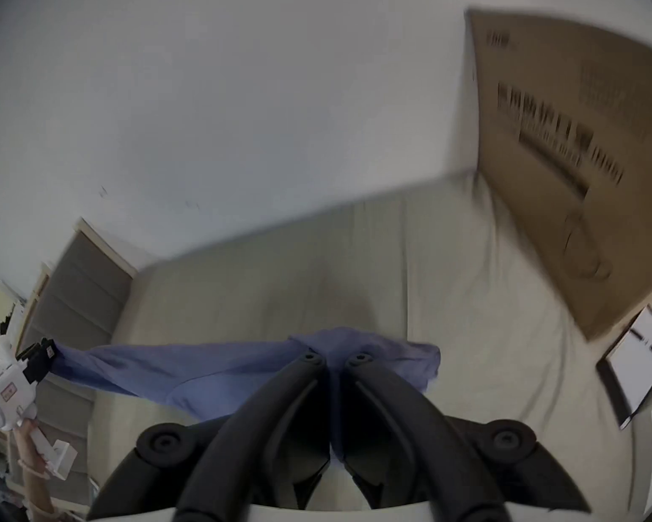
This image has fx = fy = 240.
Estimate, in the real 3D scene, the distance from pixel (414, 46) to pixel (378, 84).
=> 0.132m
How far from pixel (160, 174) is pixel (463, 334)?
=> 0.880m
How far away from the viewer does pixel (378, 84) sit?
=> 0.454m
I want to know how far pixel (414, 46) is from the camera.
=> 0.374m
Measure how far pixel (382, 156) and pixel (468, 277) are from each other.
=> 0.390m
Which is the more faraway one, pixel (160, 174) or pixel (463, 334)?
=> pixel (160, 174)
